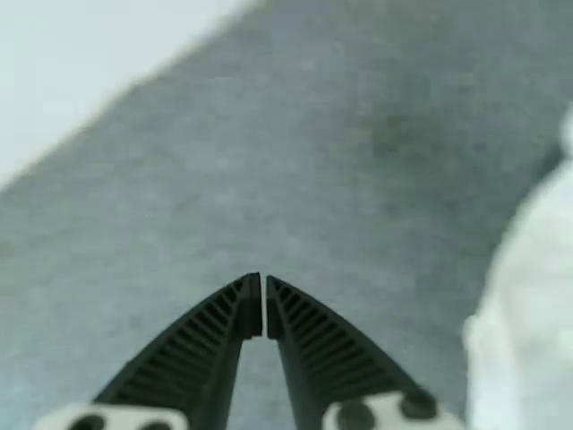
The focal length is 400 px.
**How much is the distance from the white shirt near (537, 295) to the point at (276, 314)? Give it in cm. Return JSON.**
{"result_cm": 19.0}

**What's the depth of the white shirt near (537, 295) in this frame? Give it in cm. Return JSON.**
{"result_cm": 23.6}

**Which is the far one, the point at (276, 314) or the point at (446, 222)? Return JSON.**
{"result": "point at (446, 222)"}

